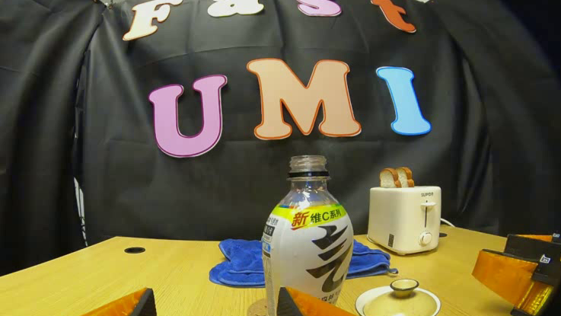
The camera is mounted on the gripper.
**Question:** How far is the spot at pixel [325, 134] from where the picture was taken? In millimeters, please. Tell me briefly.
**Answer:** The spot at pixel [325, 134] appears at a camera distance of 760mm.

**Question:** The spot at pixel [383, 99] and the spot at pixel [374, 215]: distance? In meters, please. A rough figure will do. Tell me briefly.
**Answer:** From the spot at pixel [383, 99] to the spot at pixel [374, 215] it is 0.47m.

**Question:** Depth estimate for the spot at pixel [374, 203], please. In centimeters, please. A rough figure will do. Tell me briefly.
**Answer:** The spot at pixel [374, 203] lies at roughly 65cm from the camera.

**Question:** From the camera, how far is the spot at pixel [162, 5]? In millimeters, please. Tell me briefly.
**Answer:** Looking through the camera, the spot at pixel [162, 5] is about 829mm away.

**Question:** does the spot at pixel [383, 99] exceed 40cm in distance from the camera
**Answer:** yes

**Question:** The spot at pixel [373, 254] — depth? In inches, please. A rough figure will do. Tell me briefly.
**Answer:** The z-distance from the camera to the spot at pixel [373, 254] is 16in.

